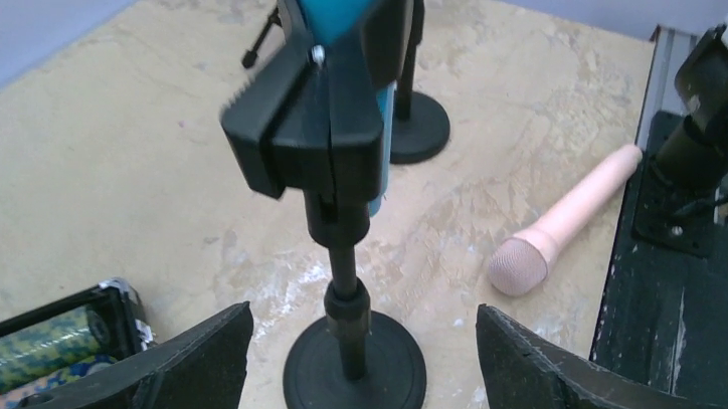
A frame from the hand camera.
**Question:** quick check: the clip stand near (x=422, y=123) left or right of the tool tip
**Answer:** right

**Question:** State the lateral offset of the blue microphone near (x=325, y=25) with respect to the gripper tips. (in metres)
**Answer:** left: 0.009 meters

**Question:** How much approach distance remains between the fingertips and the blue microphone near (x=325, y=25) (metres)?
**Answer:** ~0.047 meters

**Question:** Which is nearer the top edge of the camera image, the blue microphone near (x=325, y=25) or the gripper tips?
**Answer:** the blue microphone near (x=325, y=25)

